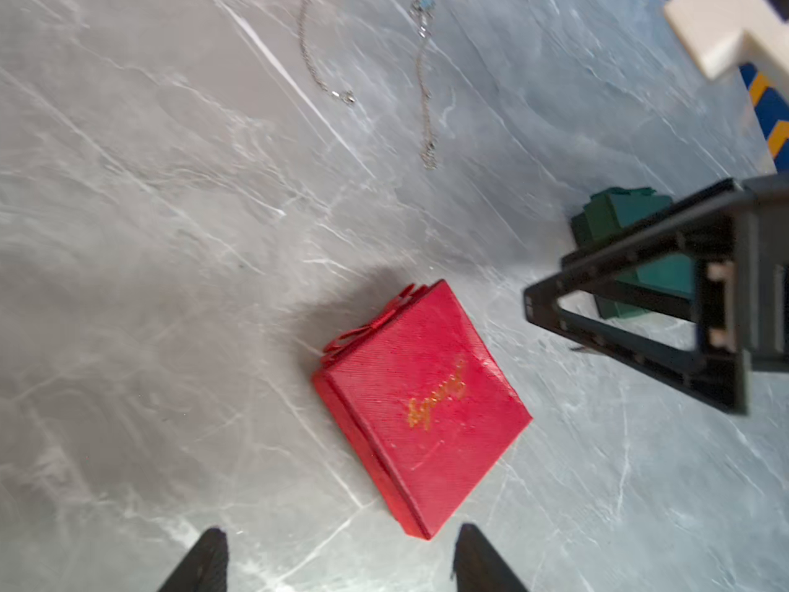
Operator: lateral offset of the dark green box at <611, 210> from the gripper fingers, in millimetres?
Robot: right 197 millimetres
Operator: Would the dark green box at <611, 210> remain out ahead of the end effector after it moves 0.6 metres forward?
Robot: nope
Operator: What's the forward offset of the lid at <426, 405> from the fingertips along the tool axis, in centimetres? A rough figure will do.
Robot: roughly 10 centimetres
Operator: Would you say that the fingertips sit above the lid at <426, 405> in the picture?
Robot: nope
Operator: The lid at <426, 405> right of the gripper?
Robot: yep
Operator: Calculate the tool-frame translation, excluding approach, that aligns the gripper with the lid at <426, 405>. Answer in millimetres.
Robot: right 39 millimetres / down 39 millimetres
